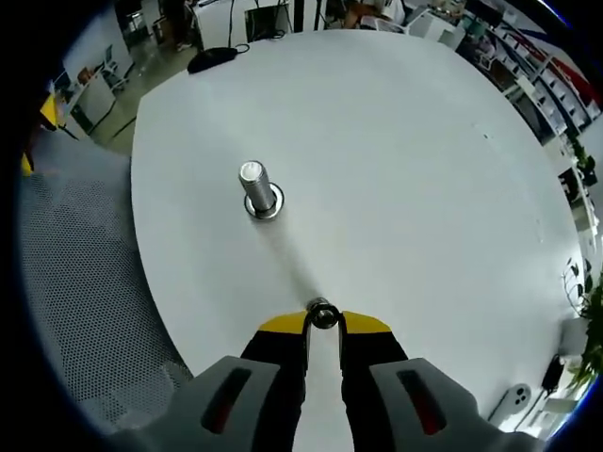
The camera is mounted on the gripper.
Tell me the distance from the camera to the surface at (266, 122).
1: 33 centimeters
2: 70 centimeters
3: 48 centimeters
4: 22 centimeters
Answer:
4
I'd like the distance from the camera to the surface at (317, 329).
1: 24 centimeters
2: 16 centimeters
Answer:
2
What depth does the camera see the surface at (369, 68) at?
1: 29 centimeters
2: 53 centimeters
Answer:
1
Guess how far the surface at (334, 394) is from the lens.
1: 14 centimeters
2: 7 centimeters
Answer:
1
